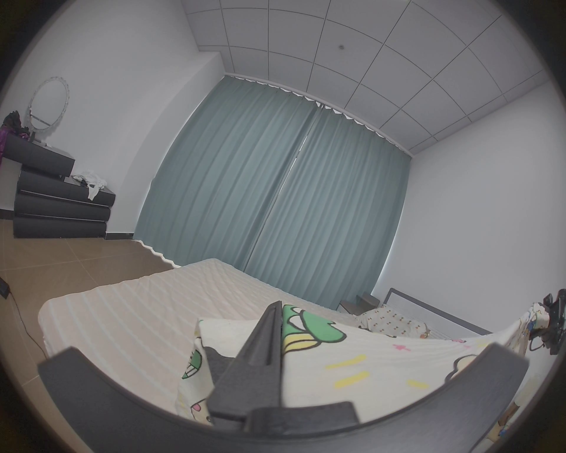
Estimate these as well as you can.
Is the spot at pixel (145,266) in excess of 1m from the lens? yes
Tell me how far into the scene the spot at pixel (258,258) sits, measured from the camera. 1.71m
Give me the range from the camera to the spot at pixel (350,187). 1.82m
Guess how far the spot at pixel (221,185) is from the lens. 1.72m
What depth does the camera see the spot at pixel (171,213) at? 1.68m
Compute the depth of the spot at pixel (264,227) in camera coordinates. 1.73m
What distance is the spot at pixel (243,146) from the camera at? 1.75m
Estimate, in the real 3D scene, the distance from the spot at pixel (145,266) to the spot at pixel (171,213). 0.71m
